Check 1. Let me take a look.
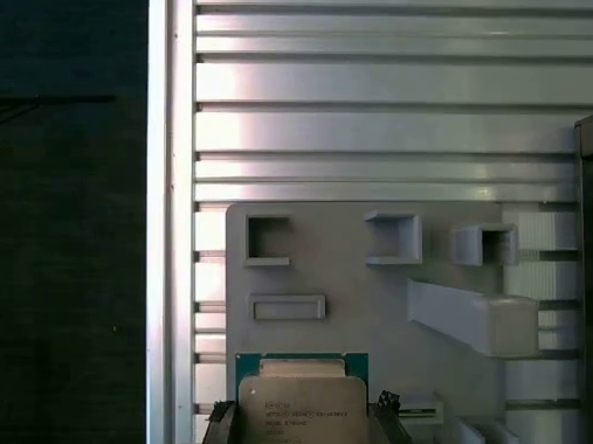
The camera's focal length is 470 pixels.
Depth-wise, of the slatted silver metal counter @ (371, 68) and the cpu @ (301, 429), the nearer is the cpu.
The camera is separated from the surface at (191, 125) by 365 millimeters.
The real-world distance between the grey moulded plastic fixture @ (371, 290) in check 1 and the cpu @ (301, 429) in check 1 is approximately 218 millimeters.
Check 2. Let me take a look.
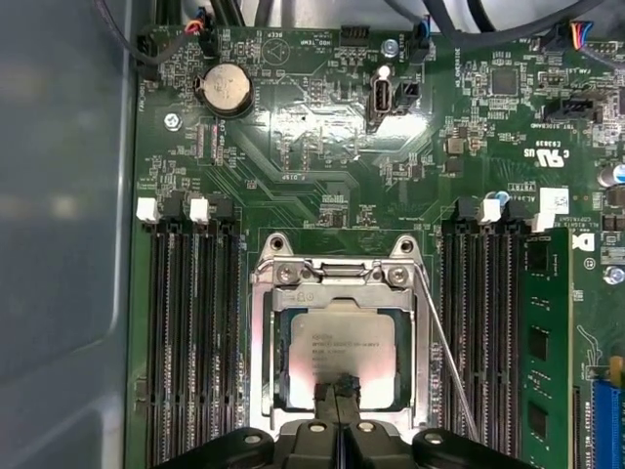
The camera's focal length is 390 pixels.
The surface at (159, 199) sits 168 millimeters from the camera.
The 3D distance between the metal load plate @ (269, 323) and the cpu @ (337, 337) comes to 29 millimeters.
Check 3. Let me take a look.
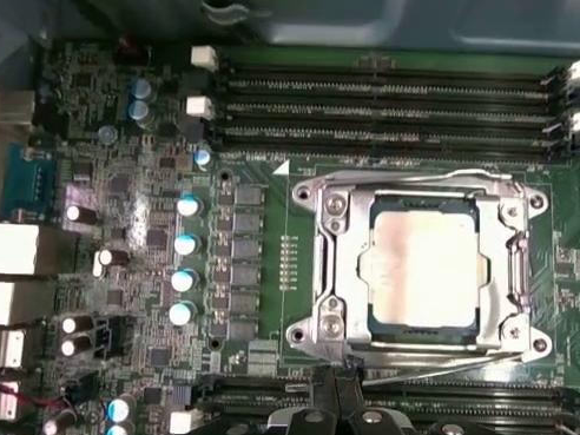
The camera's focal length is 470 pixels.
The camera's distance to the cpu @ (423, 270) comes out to 177 millimeters.
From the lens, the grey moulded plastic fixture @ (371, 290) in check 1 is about 361 millimeters away.
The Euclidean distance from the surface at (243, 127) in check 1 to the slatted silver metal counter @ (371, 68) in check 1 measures 113 millimeters.
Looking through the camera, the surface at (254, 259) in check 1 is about 318 millimeters away.
